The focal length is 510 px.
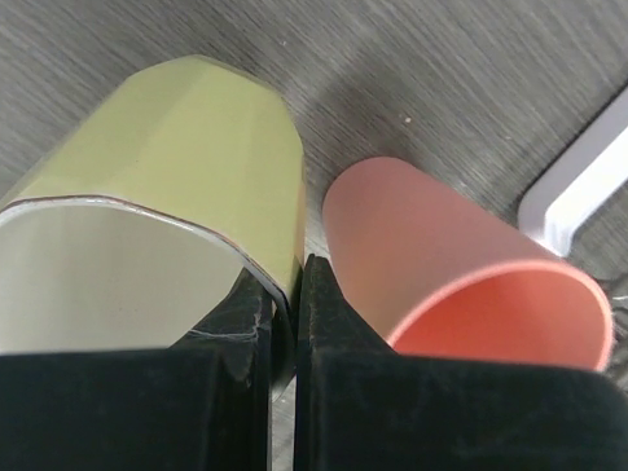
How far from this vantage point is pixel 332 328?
0.300ft

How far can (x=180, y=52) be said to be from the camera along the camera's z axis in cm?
22.1

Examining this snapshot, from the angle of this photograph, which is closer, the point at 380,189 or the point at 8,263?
the point at 8,263

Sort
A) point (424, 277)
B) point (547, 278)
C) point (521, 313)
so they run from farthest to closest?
point (521, 313), point (547, 278), point (424, 277)

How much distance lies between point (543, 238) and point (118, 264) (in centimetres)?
21.9

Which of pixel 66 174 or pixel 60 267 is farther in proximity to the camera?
pixel 60 267

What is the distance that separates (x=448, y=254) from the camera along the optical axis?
6.35 inches

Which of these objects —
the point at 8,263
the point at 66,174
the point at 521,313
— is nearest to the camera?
the point at 66,174

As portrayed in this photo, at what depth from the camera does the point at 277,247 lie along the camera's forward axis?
0.122 metres

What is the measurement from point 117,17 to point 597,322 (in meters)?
0.219

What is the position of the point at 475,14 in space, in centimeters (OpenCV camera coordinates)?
(7.7, -10.6, 23.9)

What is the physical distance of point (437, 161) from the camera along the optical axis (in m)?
0.273

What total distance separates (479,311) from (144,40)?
7.46 inches

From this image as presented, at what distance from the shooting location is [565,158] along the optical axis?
0.922 ft

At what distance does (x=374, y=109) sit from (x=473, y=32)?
5.9 cm

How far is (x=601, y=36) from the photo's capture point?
25.7 centimetres

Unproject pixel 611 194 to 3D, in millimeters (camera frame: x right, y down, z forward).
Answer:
(178, -25, 307)

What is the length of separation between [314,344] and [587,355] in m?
0.139

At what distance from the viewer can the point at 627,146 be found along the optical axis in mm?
266

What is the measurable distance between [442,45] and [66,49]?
17.3cm

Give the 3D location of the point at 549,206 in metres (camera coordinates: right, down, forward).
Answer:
(0.126, -0.016, 0.276)

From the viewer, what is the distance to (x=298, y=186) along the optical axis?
0.158 meters

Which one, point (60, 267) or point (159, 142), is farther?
point (60, 267)
